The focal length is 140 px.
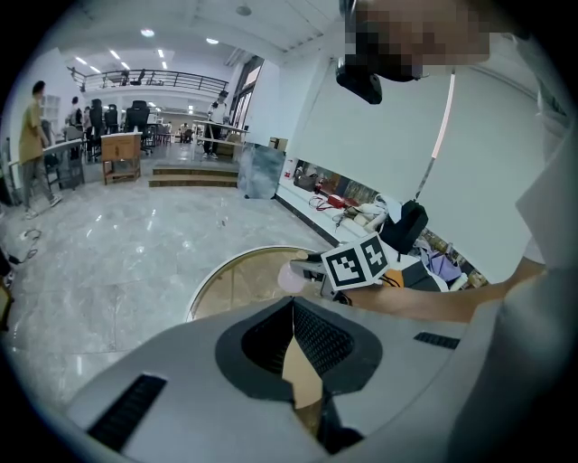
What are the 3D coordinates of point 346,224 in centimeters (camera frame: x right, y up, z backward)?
(58.2, 6.3, -135.5)

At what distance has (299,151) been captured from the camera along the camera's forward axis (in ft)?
6.354

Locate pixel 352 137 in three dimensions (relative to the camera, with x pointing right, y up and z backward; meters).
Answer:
(0.738, 1.102, -1.349)

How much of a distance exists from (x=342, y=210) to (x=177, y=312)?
1.636 meters

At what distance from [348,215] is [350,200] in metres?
0.539

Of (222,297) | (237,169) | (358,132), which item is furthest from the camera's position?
(237,169)

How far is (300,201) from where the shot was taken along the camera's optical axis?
184.6cm

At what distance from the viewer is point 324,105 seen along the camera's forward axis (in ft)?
4.878

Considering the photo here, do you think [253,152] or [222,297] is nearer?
[222,297]

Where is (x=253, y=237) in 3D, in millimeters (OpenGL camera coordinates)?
(-340, -60, -1225)

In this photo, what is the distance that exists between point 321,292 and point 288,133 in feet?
7.530

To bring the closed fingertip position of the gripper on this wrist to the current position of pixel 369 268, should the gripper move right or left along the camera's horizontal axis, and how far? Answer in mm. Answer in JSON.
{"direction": "right", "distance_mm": 100}

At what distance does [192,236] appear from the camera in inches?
38.32

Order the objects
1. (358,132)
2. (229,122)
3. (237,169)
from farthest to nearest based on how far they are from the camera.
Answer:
(229,122), (237,169), (358,132)

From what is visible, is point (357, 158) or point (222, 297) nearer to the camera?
point (222, 297)

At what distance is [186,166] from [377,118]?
9.264 ft

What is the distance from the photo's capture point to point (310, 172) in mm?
2049

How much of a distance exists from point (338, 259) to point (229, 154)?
408.9 centimetres

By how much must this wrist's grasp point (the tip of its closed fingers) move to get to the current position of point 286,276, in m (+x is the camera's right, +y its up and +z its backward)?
(-0.017, -0.058, -0.212)

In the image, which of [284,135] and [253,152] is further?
[284,135]

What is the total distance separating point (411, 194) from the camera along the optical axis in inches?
40.97

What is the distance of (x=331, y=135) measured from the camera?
152.4 cm

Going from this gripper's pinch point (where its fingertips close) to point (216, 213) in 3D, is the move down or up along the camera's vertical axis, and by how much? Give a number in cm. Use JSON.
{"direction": "up", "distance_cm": 23.6}

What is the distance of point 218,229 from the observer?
3.792 ft

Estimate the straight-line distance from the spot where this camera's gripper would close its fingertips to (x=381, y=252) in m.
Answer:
0.153

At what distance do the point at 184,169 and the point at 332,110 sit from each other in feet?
7.854

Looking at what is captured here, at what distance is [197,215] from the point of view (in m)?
1.219
